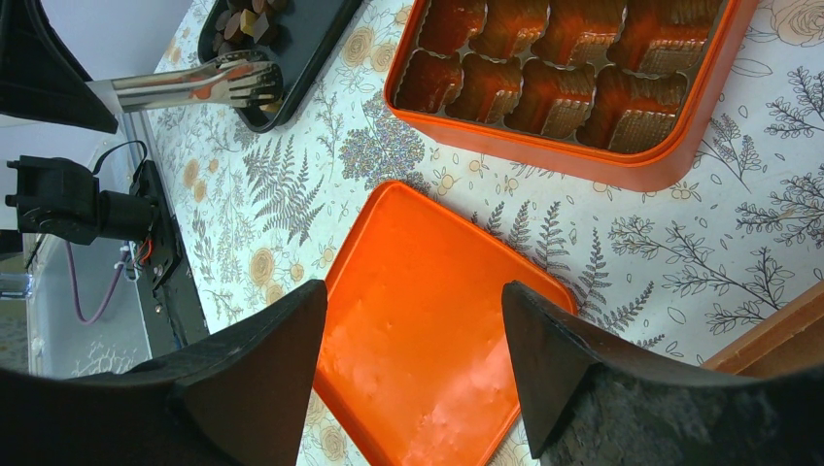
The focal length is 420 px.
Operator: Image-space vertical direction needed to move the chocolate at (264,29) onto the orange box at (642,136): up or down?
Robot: down
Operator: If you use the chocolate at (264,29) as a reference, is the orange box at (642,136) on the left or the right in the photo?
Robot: right
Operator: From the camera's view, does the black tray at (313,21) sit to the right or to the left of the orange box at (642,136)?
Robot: left
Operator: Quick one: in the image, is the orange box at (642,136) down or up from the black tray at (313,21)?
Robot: down
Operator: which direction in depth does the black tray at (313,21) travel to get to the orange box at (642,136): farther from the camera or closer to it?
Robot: closer
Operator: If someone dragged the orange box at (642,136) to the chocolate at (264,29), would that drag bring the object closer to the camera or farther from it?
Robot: farther
